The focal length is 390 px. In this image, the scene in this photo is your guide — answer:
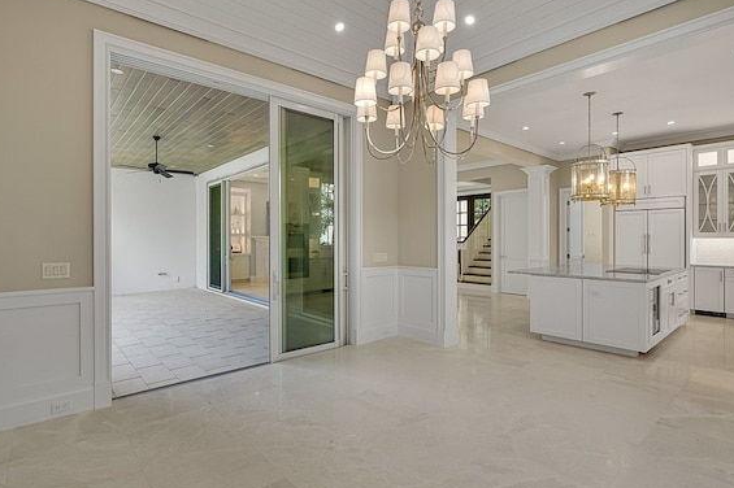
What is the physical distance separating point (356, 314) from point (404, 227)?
1.35 meters

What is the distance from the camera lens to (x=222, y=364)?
4081 mm

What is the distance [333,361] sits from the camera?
13.6ft

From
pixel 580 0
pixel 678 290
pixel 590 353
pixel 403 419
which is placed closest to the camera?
pixel 403 419

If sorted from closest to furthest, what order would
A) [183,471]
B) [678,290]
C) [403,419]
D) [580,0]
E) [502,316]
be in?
[183,471] < [403,419] < [580,0] < [678,290] < [502,316]

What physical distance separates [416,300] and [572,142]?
17.0 ft

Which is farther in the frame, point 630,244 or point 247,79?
point 630,244

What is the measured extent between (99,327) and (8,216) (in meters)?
0.99

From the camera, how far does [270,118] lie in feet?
13.3

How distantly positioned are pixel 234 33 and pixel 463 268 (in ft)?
30.4

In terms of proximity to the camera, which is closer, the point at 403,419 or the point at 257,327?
the point at 403,419

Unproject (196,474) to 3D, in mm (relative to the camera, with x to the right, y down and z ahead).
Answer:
(-954, 1289, 2143)

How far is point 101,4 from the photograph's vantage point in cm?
295

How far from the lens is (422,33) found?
243cm

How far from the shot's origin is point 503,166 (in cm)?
966

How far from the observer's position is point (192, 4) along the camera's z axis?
3.26 meters

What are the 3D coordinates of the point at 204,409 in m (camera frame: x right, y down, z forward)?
(-1.26, 1.28, 2.97)

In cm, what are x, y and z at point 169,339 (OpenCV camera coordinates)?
(-262, 126, 505)

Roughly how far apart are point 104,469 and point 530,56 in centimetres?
495

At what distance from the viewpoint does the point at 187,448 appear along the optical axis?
2.41 metres

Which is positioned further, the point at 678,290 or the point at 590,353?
the point at 678,290

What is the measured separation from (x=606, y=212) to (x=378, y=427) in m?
7.23

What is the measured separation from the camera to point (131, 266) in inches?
364
